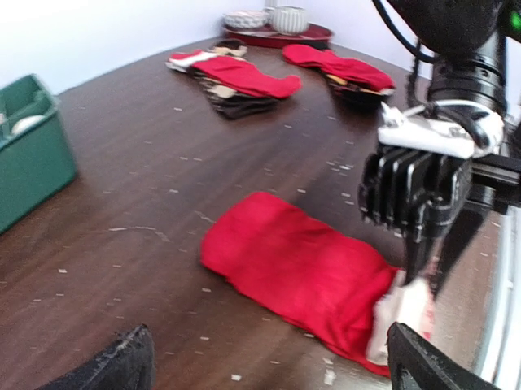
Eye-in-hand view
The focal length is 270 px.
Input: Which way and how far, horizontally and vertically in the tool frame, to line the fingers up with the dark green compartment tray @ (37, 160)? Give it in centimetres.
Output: left by 22 centimeters, up by 4 centimeters
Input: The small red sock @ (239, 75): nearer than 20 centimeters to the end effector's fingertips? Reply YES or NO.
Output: NO
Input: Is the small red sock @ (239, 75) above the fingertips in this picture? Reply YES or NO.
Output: YES
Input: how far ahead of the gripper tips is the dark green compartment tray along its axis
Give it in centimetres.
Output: 12 centimeters
